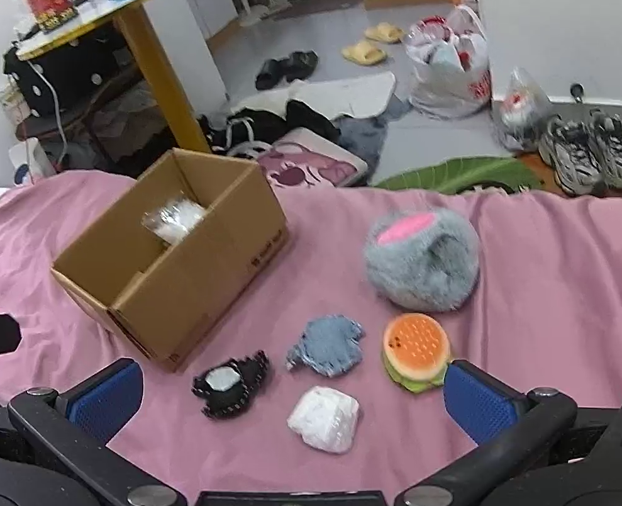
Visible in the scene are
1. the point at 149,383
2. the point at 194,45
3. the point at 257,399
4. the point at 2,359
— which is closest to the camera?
the point at 257,399

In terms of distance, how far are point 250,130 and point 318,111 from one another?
349mm

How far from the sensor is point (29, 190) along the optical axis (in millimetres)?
768

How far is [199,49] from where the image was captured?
1.77m

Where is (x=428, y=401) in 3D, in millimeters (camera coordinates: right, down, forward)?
(86, 108, 325)

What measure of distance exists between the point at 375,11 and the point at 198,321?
94.36 inches

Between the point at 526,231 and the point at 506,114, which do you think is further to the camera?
the point at 506,114

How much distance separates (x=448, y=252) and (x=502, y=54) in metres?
1.11

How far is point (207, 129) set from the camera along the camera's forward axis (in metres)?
1.56

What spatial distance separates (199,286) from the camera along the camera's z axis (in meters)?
0.41

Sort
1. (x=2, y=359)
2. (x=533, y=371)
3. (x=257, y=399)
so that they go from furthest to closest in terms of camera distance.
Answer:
(x=2, y=359) > (x=257, y=399) > (x=533, y=371)

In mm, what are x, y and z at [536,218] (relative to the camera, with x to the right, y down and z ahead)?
(214, -33, 408)

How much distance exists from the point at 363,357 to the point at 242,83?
193.4 cm

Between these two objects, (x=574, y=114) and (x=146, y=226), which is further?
(x=574, y=114)

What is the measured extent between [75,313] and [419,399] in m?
0.41

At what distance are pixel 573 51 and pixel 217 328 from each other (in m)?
1.22

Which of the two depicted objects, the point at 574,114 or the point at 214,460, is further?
the point at 574,114

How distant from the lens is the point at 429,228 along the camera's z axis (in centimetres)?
35.0

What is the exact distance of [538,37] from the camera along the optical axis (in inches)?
43.42

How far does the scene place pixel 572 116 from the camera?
1106mm

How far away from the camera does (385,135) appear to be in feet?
4.66

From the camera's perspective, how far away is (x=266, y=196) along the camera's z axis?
45.2 cm

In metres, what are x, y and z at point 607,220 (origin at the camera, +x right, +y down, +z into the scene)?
(0.275, -0.029, 0.372)
